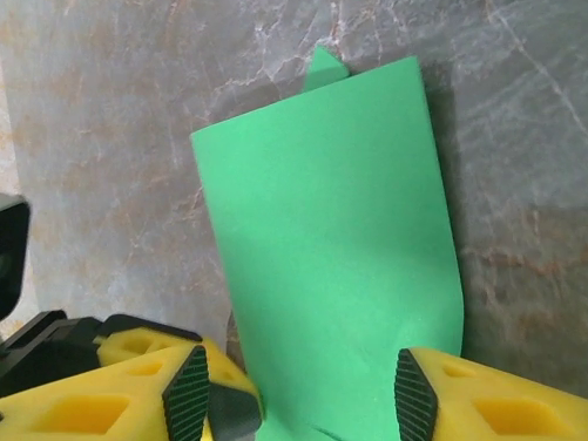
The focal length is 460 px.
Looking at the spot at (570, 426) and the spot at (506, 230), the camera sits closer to the spot at (570, 426).
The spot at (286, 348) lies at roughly 15 cm from the camera.
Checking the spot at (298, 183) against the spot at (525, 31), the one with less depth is the spot at (525, 31).
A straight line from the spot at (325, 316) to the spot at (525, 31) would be 8 cm long.
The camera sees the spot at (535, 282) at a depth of 8 cm.
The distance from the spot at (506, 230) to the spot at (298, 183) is 6 cm.
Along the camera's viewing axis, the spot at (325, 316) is 13 cm out.
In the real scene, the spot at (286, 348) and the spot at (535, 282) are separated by 8 cm, point to point.
